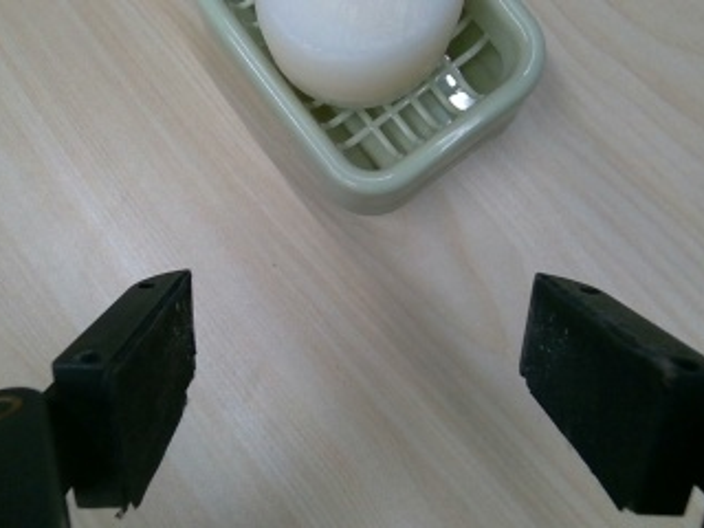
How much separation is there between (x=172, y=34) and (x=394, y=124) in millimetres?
105

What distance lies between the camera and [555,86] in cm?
19.2

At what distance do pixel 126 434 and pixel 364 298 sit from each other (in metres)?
0.129

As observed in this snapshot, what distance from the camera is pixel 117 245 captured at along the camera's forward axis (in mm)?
193

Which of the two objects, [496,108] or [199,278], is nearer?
[496,108]

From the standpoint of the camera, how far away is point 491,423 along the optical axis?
0.612 feet

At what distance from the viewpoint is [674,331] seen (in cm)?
18.7

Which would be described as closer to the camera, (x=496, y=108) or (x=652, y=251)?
(x=496, y=108)

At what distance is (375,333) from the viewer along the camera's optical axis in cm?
18.9

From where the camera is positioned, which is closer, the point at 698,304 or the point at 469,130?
the point at 469,130

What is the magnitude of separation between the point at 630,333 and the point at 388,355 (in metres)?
0.120

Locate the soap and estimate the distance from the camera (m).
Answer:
(357, 34), 0.141 m

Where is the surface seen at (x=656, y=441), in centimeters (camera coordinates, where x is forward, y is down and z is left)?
(6.9, 2.4, -4.1)

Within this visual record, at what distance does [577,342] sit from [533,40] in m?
0.117

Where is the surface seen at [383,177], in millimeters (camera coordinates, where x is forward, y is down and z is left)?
(159, -29, -10)

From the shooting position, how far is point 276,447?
188mm

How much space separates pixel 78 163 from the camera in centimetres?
19.5

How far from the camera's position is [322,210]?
0.629 feet
